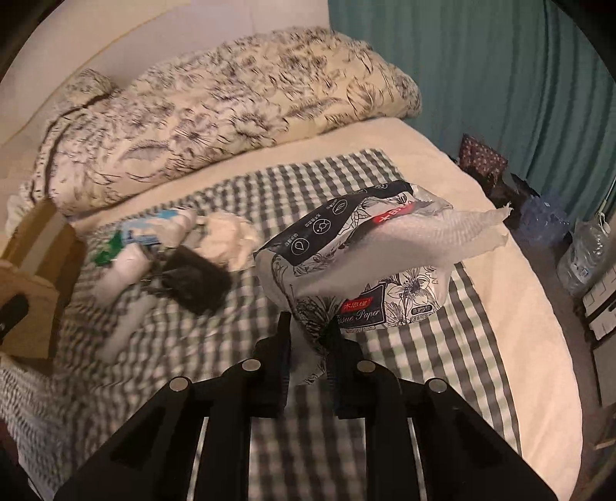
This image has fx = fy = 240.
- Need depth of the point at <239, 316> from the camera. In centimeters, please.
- About 21.6 cm.
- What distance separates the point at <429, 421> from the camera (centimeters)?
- Estimated at 5.1 cm.
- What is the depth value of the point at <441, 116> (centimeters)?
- I'd estimate 109.8 cm.
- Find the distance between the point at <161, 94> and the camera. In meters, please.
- Depth: 0.383 m.
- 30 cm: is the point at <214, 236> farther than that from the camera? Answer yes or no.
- no
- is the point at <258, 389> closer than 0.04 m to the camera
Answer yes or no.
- no
